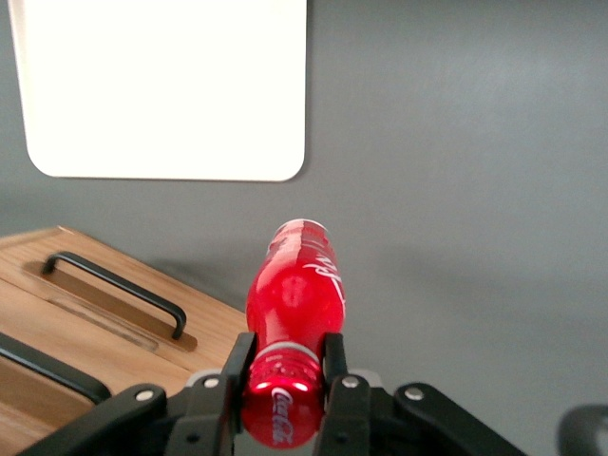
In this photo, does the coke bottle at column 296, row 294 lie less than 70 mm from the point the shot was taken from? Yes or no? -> no
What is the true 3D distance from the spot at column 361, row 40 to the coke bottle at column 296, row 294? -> approx 405 mm
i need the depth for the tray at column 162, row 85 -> About 482 mm.
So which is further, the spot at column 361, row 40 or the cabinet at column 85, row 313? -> The spot at column 361, row 40 is the more distant one.
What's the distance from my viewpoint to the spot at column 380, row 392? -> Maybe 109 mm.
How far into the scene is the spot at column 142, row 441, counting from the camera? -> Close to 97 mm.
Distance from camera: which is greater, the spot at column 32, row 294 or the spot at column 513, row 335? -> It's the spot at column 513, row 335.
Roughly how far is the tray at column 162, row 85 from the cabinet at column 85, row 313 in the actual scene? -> Somewhere around 299 mm.
